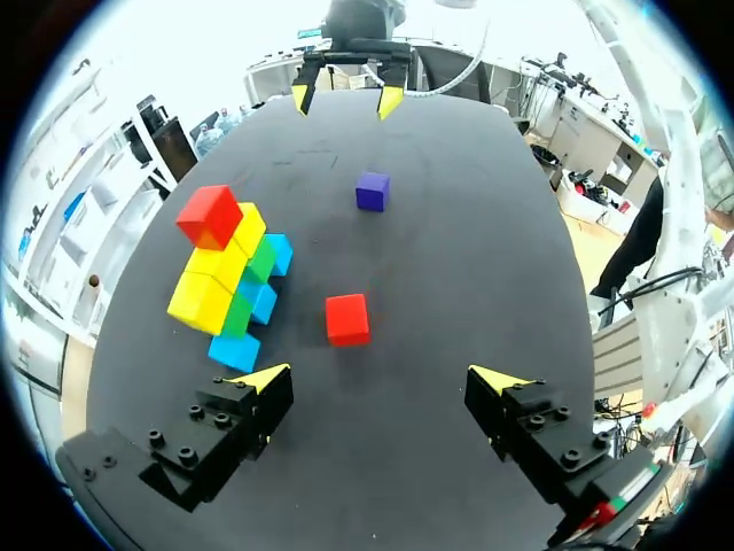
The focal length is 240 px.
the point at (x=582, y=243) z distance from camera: 119.6 cm
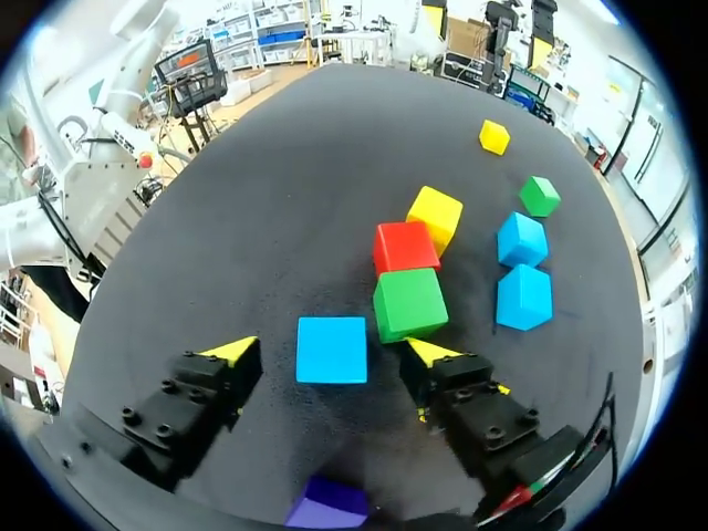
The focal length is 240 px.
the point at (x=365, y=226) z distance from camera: 16.7 cm
